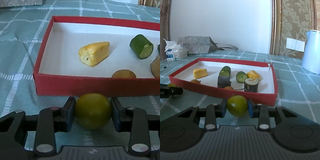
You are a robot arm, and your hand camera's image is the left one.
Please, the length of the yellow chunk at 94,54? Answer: Roughly 4.9 cm.
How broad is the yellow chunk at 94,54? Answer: Roughly 3.2 cm.
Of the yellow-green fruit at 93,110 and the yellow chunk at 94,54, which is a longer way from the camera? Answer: The yellow chunk.
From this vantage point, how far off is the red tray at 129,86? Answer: Roughly 18.4 cm.
